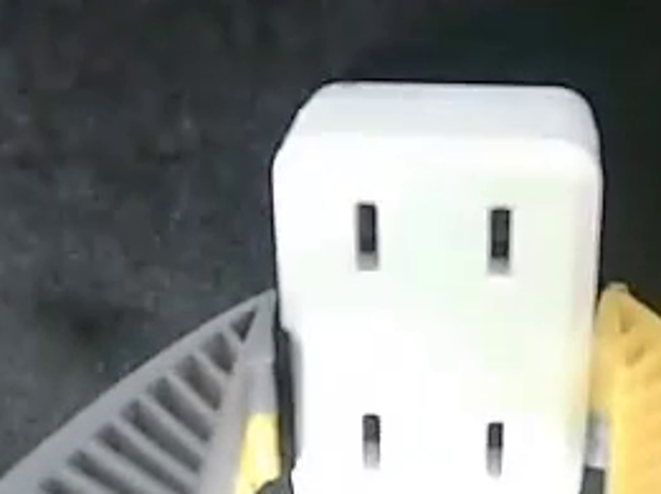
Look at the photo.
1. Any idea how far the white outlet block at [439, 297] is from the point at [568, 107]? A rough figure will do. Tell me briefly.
~2 cm
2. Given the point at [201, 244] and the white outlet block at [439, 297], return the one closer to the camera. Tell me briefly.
The white outlet block at [439, 297] is closer.
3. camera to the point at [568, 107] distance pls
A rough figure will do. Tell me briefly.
I'd estimate 11 cm.
